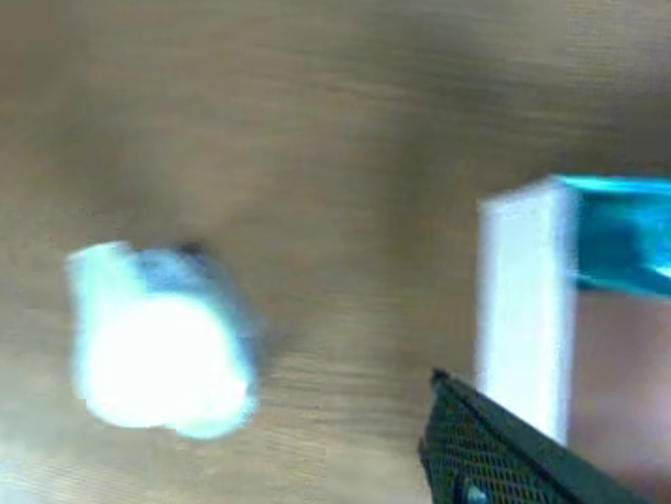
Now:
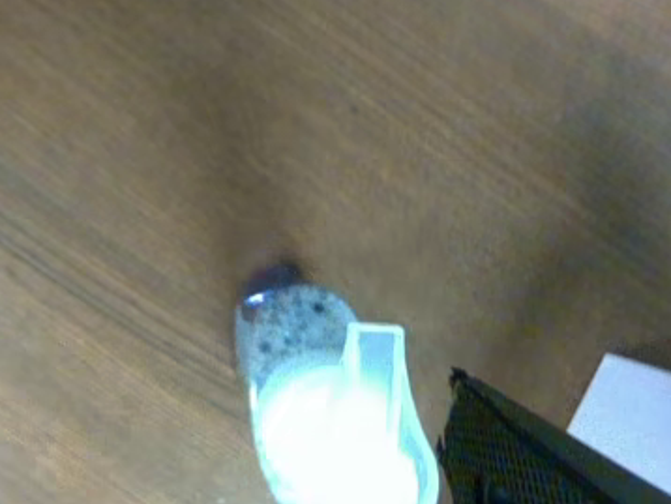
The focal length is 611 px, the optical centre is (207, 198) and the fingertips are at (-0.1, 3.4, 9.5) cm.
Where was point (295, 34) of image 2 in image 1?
[119, 66]
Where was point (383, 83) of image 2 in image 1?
[205, 70]
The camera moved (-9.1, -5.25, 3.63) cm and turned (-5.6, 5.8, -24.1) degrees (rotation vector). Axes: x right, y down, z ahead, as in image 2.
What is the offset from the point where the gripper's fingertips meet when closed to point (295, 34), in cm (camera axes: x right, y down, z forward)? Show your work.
Same point in image 1: (119, 66)
Lens distortion: small
With the camera's turn undone = (119, 66) rotated by (5.6, -5.8, 24.1) degrees = (131, -38)
Disparity in x = 131 - 295 = -164 px
Pixels from centre = 131 - 207 = -76 px
Depth = (focal length * move right - pixels from centre * move ahead) / disparity = (611 * (-9.1) - (-76) * 3.63) / (-164) = (-5560.1 - (-275.88)) / (-164) = -5284.22 / (-164) = 32.2 cm
Right of the camera = (x - centre x) * depth / focal length = (295 - 207) * 32.2 / 611 = 4.6 cm
Down from the camera = (y - centre y) * depth / focal length = (34 - 198) * 32.2 / 611 = -8.6 cm
Offset = (right, down, depth) - fingertips = (4.6, -8.6, 32.2) - (-0.1, 3.4, 9.5) = (4.7, -12.0, 22.7) cm
Between the fingers? no
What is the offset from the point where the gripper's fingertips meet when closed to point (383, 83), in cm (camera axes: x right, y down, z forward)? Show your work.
Same point in image 1: (205, 70)
Lens distortion: small
With the camera's turn undone = (205, 70) rotated by (5.6, -5.8, 24.1) degrees = (211, 5)
Disparity in x = 211 - 383 = -172 px
Pixels from centre = 211 - 207 = 4 px
Depth = (focal length * move right - pixels from centre * move ahead) / disparity = (611 * (-9.1) - 4 * 3.63) / (-172) = (-5560.1 - 14.52) / (-172) = -5574.62 / (-172) = 32.4 cm
Right of the camera = (x - centre x) * depth / focal length = (383 - 207) * 32.4 / 611 = 9.3 cm
Down from the camera = (y - centre y) * depth / focal length = (83 - 198) * 32.4 / 611 = -6.1 cm
Offset = (right, down, depth) - fingertips = (9.3, -6.1, 32.4) - (-0.1, 3.4, 9.5) = (9.4, -9.5, 22.9) cm
Between the fingers? no
